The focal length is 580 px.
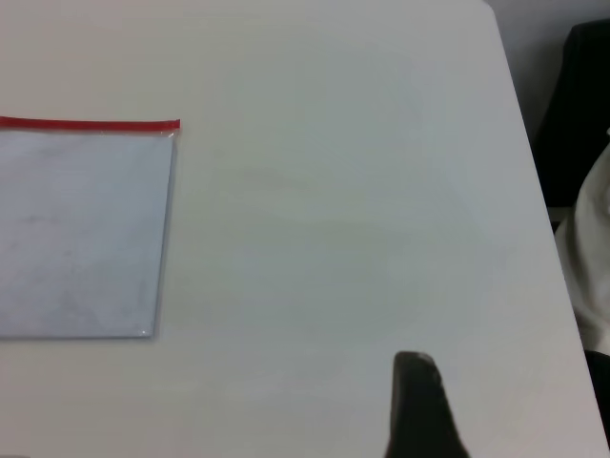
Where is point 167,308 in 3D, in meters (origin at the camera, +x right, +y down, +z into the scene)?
(-0.114, 0.065, 0.501)

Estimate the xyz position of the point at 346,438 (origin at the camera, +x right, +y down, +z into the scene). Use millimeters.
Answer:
(36, 160, 455)

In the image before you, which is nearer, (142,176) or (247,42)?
(142,176)

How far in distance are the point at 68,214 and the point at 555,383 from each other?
1.495ft

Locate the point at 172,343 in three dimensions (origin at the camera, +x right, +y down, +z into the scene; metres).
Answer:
(-0.106, 0.091, 0.486)

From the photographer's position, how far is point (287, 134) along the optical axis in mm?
614

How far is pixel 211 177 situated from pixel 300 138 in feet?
0.35

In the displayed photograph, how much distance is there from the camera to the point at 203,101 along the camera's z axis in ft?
2.06

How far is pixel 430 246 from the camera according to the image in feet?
1.82

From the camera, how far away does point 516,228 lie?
571mm

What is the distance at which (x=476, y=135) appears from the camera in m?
0.63

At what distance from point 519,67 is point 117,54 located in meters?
0.63

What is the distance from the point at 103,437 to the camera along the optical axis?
17.44 inches

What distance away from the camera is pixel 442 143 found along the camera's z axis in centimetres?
62.3

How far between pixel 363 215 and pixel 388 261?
55 mm

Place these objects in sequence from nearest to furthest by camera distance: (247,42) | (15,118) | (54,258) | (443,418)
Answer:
(443,418), (54,258), (15,118), (247,42)

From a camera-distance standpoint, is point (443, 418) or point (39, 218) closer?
point (443, 418)

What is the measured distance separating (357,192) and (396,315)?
0.14 meters

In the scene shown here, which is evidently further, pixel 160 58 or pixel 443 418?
pixel 160 58

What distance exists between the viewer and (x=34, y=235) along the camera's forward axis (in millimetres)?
529

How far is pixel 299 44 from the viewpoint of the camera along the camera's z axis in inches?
27.09

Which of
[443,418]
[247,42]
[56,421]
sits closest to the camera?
[443,418]

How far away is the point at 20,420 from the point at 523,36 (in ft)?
2.76
